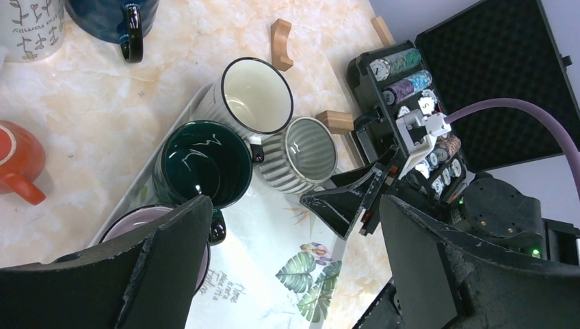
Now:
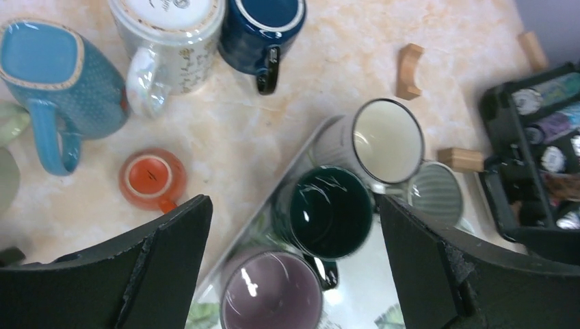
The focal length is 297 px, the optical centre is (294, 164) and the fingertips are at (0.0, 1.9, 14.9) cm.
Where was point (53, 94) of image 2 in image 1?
out of view
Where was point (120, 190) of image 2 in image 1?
out of view
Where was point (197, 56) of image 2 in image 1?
[31, 5]
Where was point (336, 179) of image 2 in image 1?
[209, 134]
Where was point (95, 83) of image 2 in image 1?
out of view
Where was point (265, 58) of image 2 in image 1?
[125, 22]
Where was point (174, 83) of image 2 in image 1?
[11, 45]
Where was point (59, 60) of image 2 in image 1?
out of view
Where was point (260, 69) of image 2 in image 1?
[123, 36]
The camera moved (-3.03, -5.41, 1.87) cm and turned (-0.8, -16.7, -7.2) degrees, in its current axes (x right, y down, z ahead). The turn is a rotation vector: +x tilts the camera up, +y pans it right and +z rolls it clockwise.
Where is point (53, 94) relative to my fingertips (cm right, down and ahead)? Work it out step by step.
In image 1: out of view, so can't triangulate
Depth by eye ≈ 20.6 cm
Right of the camera ≈ -17.1 cm
Down from the camera ≈ -4.9 cm
Offset = (right, down, depth) - fingertips = (-17.1, -4.9, 20.6) - (0.0, 1.9, 14.9) = (-17.1, -6.8, 5.7) cm
Would closing now pinch that exact spot? no
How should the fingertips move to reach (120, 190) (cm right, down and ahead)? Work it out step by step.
In image 1: out of view, so can't triangulate
Depth by eye ≈ 28.2 cm
Right of the camera ≈ -16.7 cm
Down from the camera ≈ 2.5 cm
Offset = (right, down, depth) - fingertips = (-16.7, 2.5, 28.2) - (0.0, 1.9, 14.9) = (-16.7, 0.6, 13.3) cm
Would closing now pinch that exact spot? no
